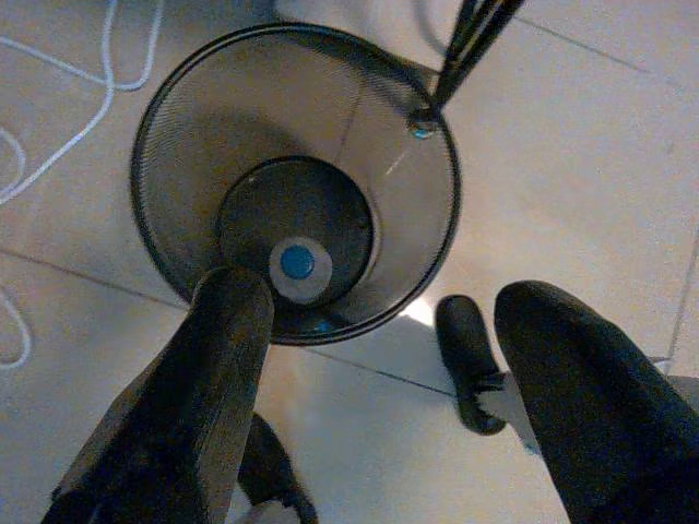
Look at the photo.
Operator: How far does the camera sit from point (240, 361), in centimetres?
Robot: About 7.7 cm.
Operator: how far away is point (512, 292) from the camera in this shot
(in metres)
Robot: About 0.097 m.
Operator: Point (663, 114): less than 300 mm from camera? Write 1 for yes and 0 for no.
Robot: 0
